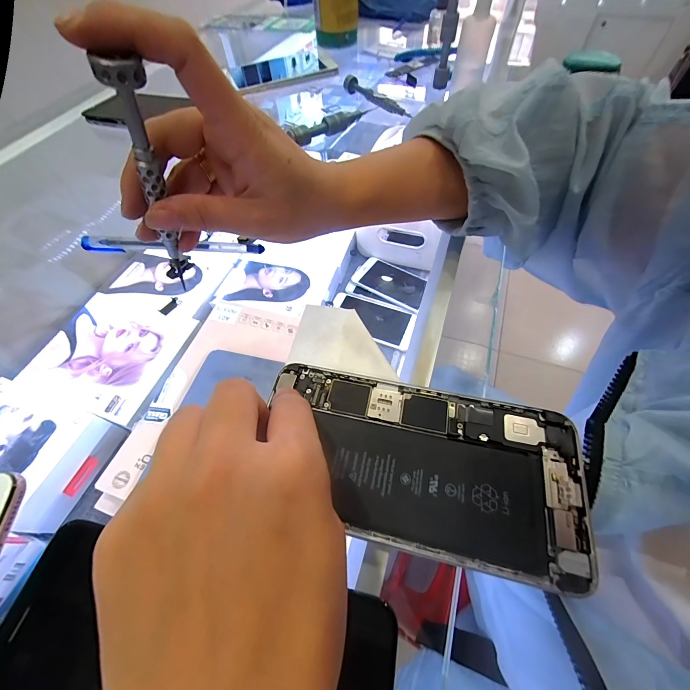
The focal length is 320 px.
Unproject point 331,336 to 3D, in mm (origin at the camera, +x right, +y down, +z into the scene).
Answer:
(-9, -5, 203)

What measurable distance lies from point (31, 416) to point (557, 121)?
2.034 feet

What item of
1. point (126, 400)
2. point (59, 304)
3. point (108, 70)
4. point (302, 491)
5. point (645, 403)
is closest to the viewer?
point (302, 491)

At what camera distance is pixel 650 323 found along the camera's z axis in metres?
0.214

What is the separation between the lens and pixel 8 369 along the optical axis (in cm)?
46.2

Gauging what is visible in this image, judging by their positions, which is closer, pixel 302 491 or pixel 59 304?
pixel 302 491

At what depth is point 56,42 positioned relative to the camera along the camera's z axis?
1374mm

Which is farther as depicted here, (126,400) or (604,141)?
(126,400)

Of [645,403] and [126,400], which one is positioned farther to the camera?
[126,400]

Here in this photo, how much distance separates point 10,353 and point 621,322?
743mm

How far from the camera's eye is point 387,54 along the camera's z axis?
47.4 centimetres

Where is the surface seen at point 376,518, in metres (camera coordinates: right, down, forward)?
(0.014, 0.079, 0.143)

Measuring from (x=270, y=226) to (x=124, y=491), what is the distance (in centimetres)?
34.5

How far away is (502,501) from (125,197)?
23.9cm

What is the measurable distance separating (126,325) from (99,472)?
0.214m

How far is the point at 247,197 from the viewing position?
6.78 inches

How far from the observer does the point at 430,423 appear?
166 millimetres

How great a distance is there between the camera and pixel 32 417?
40.5 cm

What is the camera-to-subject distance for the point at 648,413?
0.167 m

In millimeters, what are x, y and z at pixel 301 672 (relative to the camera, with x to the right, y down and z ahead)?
(-11, 83, 81)

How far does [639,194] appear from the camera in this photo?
20.2 centimetres

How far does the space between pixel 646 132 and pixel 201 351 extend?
1.540ft

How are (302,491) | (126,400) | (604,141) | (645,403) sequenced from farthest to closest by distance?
(126,400)
(604,141)
(645,403)
(302,491)
